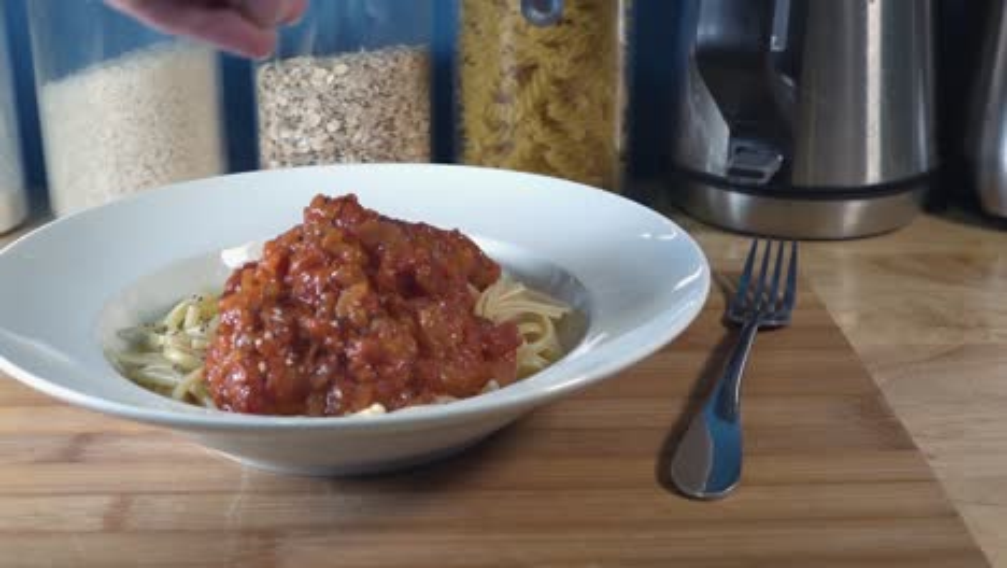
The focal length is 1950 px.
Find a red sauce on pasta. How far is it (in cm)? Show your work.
Location: (356, 319)
Opposite edges: (214, 338), (513, 325)
Apparent span = sqrt((513 - 214)^2 + (338 - 325)^2) = 299 px
Real span: about 10.3 cm
Depth = focal length * real span / apparent span = 1950 * 10.3 / 299 = 67.2 cm
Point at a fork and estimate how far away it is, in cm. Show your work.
Location: (721, 407)
Opposite edges: (696, 498), (782, 242)
Apparent span = sqrt((782 - 696)^2 + (498 - 242)^2) = 270 px
Real span: about 9.2 cm
Depth = focal length * real span / apparent span = 1950 * 9.2 / 270 = 66.4 cm
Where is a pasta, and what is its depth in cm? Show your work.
Location: (201, 319)
Opposite edges: (110, 358), (566, 310)
Apparent span = sqrt((566 - 110)^2 + (358 - 310)^2) = 459 px
Real span: about 16.8 cm
Depth = focal length * real span / apparent span = 1950 * 16.8 / 459 = 71.4 cm
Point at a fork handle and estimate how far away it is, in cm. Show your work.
Location: (715, 433)
Opposite edges: (696, 498), (749, 323)
Apparent span = sqrt((749 - 696)^2 + (498 - 323)^2) = 183 px
Real span: about 6.1 cm
Depth = focal length * real span / apparent span = 1950 * 6.1 / 183 = 65.0 cm
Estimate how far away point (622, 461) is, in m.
0.65
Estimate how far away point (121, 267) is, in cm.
72.4
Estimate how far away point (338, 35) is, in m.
0.94
